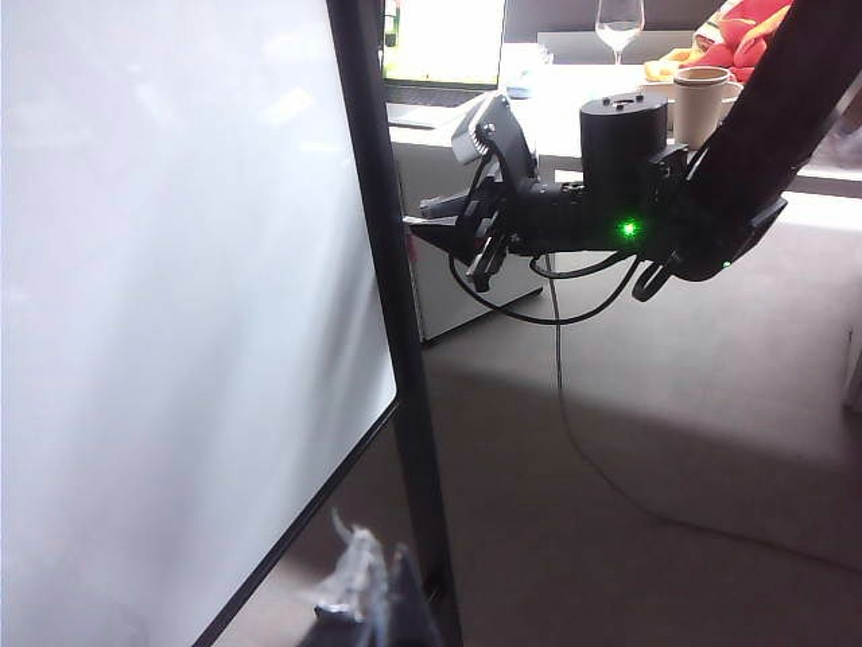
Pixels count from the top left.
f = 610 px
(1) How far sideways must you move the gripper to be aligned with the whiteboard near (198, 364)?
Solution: Left 14.6 centimetres.
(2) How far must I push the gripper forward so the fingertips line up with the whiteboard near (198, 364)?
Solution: 25.9 centimetres.
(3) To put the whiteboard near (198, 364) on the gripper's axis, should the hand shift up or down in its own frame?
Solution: Down.
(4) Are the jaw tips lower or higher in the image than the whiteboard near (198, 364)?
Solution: Lower.
